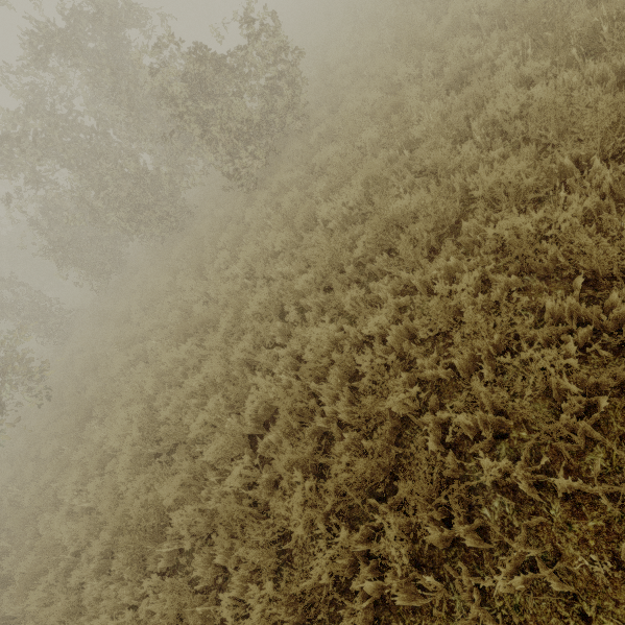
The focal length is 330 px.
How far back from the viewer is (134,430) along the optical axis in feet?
22.3

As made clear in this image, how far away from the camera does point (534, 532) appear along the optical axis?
2.68 m

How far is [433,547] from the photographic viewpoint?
10.1ft

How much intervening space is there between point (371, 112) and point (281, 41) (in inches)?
148

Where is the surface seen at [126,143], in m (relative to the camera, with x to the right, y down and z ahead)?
(-6.26, -5.70, 11.39)

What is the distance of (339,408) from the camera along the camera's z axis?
13.4 feet

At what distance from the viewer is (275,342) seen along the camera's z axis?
6.11 meters

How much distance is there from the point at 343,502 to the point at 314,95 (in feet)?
39.6

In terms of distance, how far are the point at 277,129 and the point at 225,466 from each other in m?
9.87

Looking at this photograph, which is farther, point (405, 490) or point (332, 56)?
point (332, 56)

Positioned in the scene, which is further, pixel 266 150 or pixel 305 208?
pixel 266 150

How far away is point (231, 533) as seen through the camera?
429 centimetres

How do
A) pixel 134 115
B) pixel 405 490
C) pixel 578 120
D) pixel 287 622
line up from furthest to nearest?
pixel 134 115 → pixel 578 120 → pixel 287 622 → pixel 405 490

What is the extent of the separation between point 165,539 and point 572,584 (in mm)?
5423

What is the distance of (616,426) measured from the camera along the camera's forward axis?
2.68 metres

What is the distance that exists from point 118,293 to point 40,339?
32.1 feet

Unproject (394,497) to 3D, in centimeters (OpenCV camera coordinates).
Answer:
(82, 183, 329)

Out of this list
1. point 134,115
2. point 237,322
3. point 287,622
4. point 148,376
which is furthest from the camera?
point 134,115

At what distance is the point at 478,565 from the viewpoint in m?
2.81

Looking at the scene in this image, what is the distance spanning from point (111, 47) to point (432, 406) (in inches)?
549

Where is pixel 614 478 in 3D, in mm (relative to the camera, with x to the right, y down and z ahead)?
(2340, 1288, 2543)

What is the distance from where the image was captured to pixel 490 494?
2998mm
